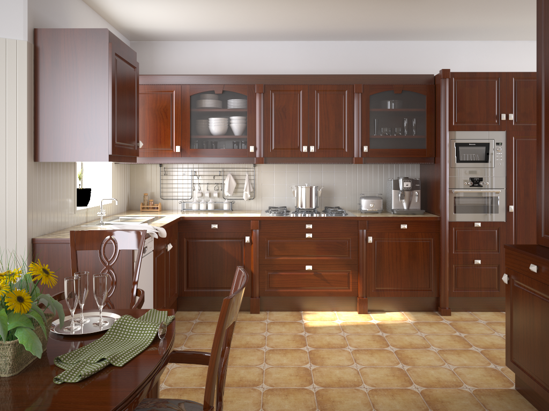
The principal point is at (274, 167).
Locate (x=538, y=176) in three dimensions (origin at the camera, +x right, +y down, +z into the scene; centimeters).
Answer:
(144, 5, 259)

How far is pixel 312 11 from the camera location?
3.70m

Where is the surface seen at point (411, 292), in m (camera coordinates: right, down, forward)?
(1.15, 1.05, 3.98)

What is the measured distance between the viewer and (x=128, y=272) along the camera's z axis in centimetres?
274

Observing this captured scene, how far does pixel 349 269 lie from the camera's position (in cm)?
398

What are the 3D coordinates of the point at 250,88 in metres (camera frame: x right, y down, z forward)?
(-0.21, -0.69, 4.11)

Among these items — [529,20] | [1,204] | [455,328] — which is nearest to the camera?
[1,204]

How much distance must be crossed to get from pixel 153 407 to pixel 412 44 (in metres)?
4.14

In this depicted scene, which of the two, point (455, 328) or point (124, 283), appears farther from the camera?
point (455, 328)

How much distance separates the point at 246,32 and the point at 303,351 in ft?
8.97

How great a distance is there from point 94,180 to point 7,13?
171 centimetres

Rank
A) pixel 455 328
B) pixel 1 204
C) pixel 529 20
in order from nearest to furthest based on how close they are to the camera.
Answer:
pixel 1 204
pixel 455 328
pixel 529 20

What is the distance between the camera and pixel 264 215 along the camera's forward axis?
157 inches

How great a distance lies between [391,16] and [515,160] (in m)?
1.60

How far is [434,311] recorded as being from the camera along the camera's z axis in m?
4.00

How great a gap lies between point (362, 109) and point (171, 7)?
1772mm

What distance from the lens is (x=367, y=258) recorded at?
3.98m

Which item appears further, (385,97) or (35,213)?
(385,97)

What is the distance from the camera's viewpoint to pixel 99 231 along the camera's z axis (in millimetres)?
2151

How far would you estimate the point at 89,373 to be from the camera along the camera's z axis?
105 cm

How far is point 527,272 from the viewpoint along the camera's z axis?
2.38 metres

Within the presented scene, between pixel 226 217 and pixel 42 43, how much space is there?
1898 mm
